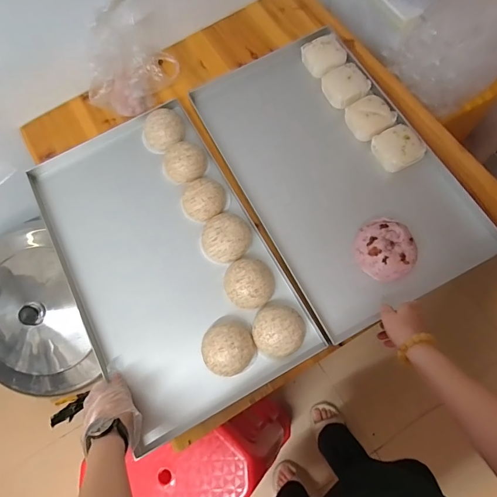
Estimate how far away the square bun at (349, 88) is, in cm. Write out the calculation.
Endpoints: (325, 97), (364, 74)
Real size ≈ 9.4 cm
Size in pixels = √((364 − 325)² + (97 − 74)²) = 45 px
Focal length ≈ 360 px
Depth = focal length × real size ÷ size in pixels = 360 × 9.4 ÷ 45 = 75.2 cm
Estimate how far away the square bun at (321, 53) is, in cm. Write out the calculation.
Endpoints: (304, 65), (340, 44)
Real size ≈ 9.0 cm
Size in pixels = √((340 − 304)² + (65 − 44)²) = 42 px
Depth = focal length × real size ÷ size in pixels = 360 × 9.0 ÷ 42 = 77.1 cm
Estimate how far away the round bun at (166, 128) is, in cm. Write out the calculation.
Endpoints: (162, 108), (162, 153)
Real size ≈ 9.5 cm
Size in pixels = 153 − 108 = 45 px
Depth = focal length × real size ÷ size in pixels = 360 × 9.5 ÷ 45 = 76.0 cm
